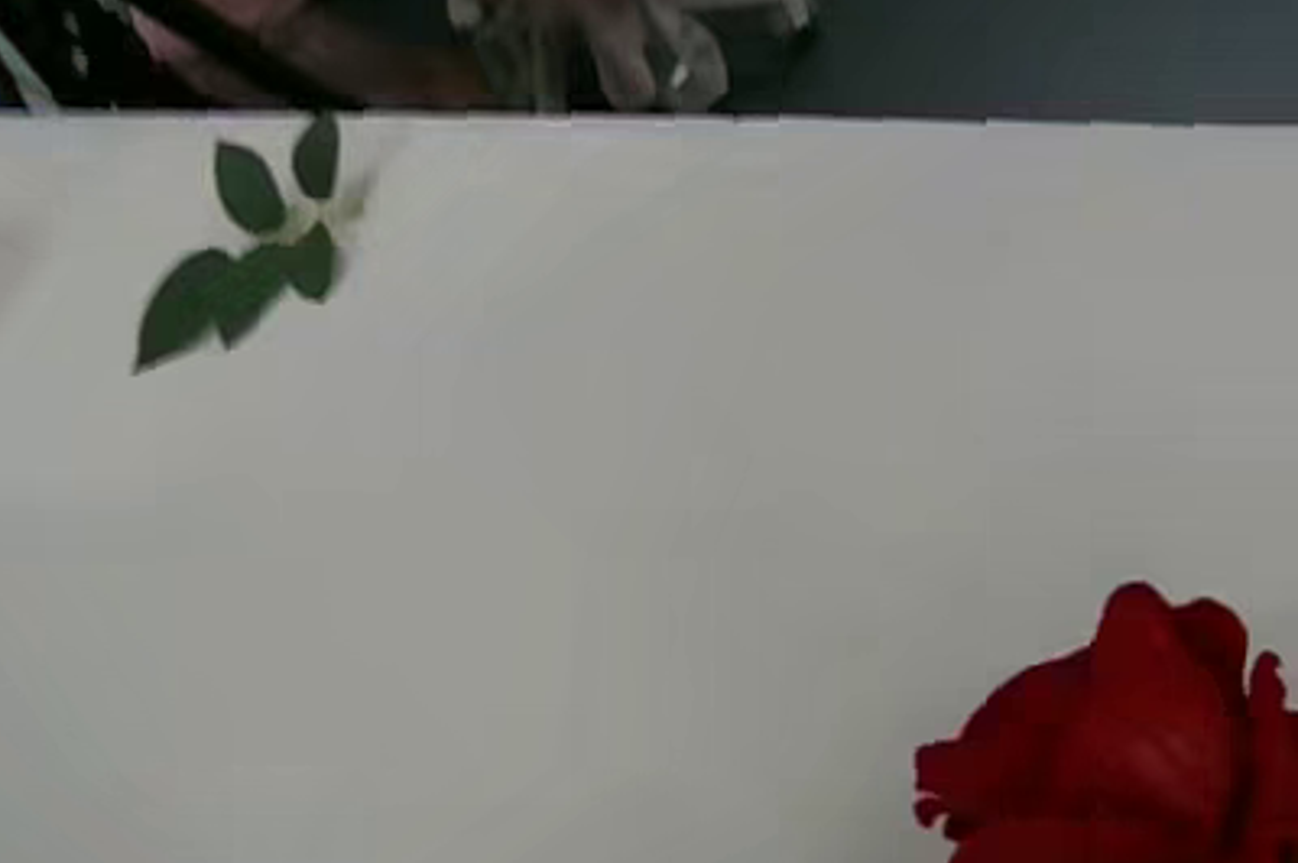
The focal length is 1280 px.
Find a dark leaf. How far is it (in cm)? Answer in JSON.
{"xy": [316, 160], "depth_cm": 60.7}
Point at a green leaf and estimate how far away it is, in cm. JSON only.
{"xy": [186, 303], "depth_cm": 62.4}
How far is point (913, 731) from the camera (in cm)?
34.2
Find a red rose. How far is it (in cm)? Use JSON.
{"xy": [1143, 786], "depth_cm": 24.6}
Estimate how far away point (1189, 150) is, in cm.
39.6
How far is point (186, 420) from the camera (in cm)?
59.0
